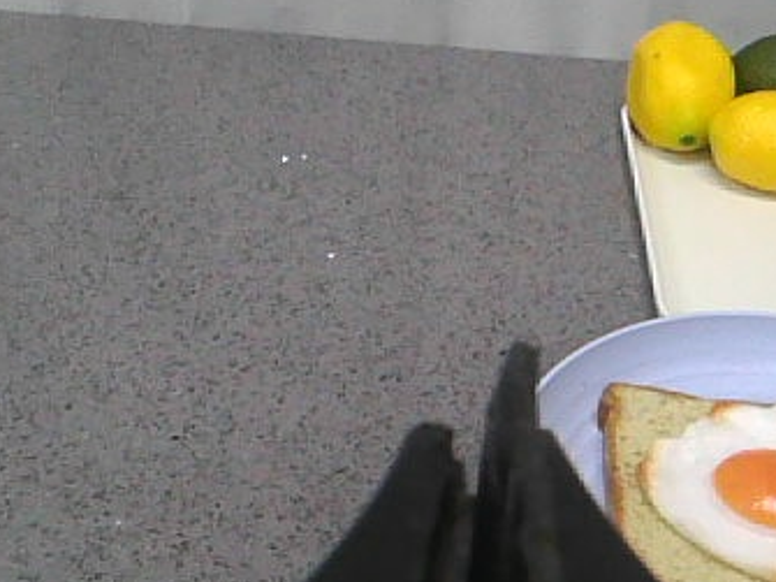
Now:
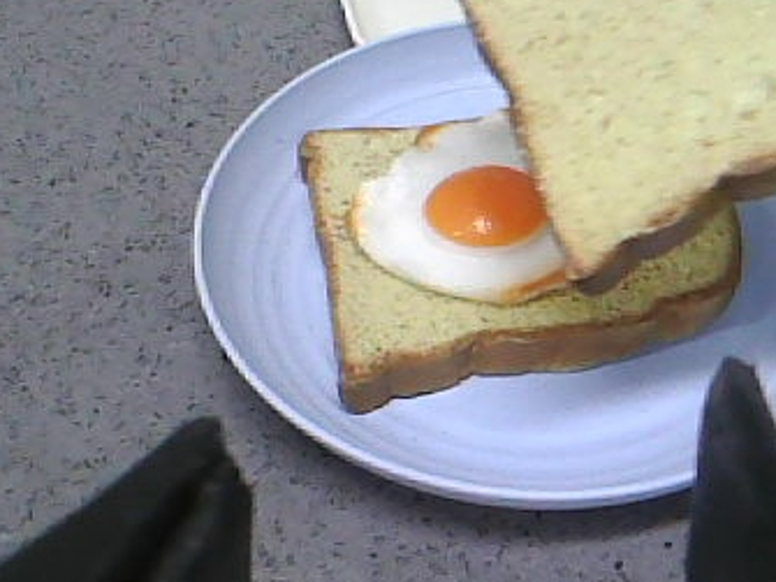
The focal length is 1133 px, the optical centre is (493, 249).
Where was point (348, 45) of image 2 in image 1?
[653, 312]
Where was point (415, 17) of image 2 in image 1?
[718, 300]
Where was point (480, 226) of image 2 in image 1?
[765, 505]
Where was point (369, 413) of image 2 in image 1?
out of view
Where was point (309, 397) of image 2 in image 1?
out of view
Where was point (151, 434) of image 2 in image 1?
out of view
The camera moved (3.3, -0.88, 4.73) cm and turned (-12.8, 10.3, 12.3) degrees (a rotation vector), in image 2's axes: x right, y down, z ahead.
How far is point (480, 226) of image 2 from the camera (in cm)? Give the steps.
Same point in image 1: (765, 505)
Lens distortion: small
With the camera's turn undone = (765, 505) rotated by (12.8, -10.3, -12.3) degrees = (573, 206)
Disparity in x = 573 - 480 = 93 px
Pixels from centre = 573 - 493 = 80 px
Depth = (focal length × move right - pixels from centre × move ahead) / disparity = (1133 × 3.3 - 80 × 4.73) / 93 = (3738.9 - 378.4) / 93 = 3360.5 / 93 = 36.1 cm
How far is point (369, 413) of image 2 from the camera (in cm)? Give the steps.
Same point in image 1: out of view, so can't triangulate
Depth ≈ 35.1 cm
